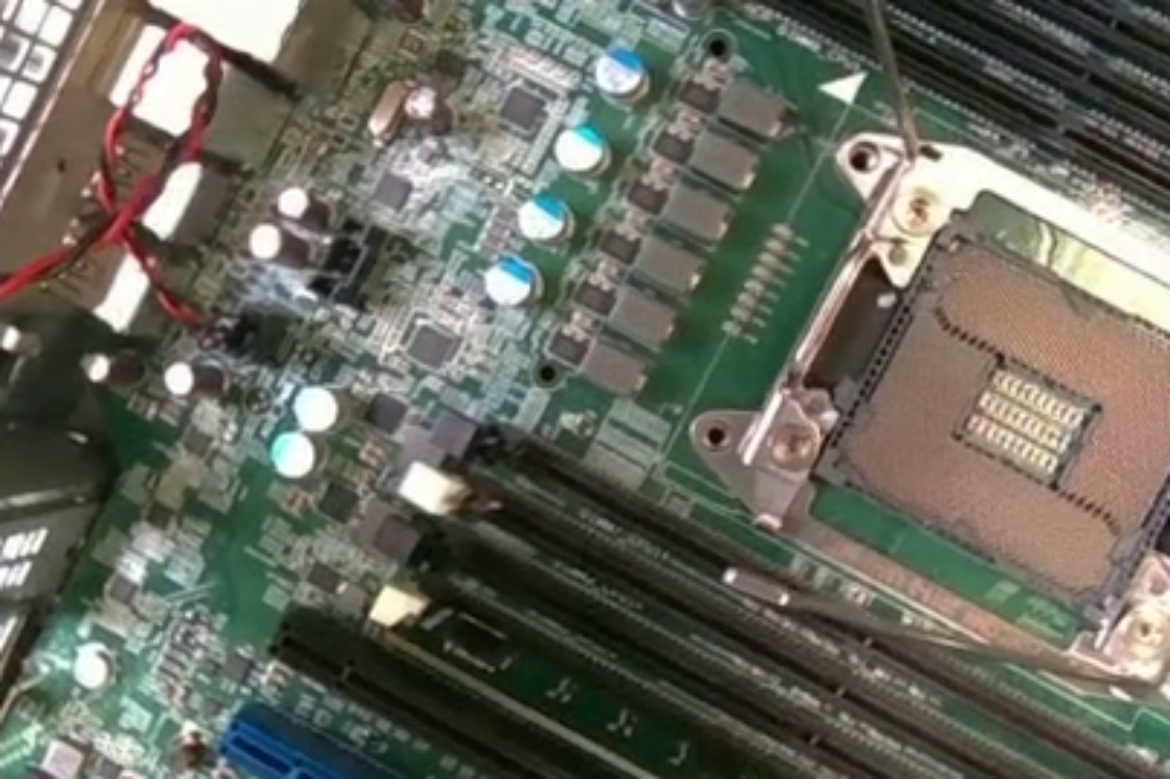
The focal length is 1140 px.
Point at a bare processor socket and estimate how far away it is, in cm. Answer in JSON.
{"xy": [1017, 409], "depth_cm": 20.4}
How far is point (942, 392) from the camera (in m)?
0.204
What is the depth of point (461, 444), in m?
0.190
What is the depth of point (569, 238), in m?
0.208
